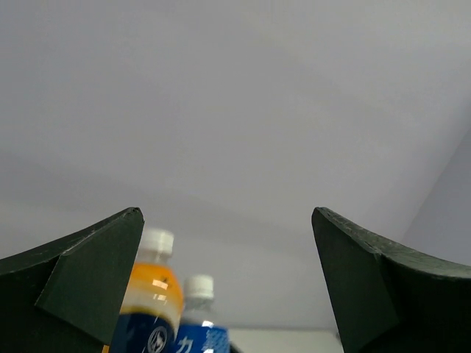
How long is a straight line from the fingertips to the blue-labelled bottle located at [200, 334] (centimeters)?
16.1
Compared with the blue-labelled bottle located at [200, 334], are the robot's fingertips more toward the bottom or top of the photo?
top
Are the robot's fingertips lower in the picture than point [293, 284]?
no
